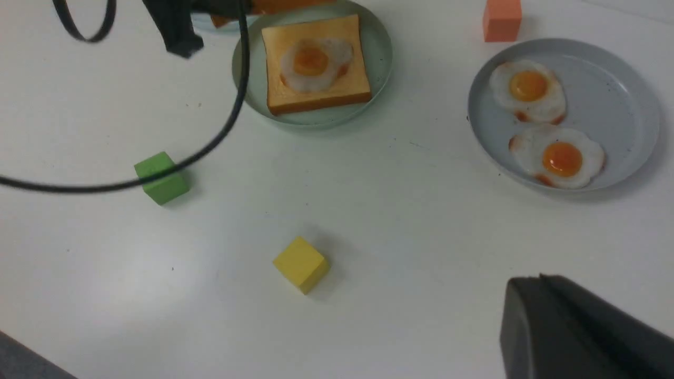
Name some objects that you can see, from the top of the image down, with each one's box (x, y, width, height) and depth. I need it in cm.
light green plate: [246, 0, 147, 128]; 56.4 cm
bread slice: [262, 15, 110, 100]; 52.2 cm
gray plate: [468, 38, 192, 154]; 50.9 cm
fried egg: [280, 38, 73, 55]; 53.4 cm
fried egg: [490, 60, 76, 65]; 51.3 cm
fried egg: [509, 124, 97, 65]; 47.9 cm
green cube: [134, 152, 56, 53]; 48.9 cm
yellow cube: [273, 236, 57, 58]; 43.1 cm

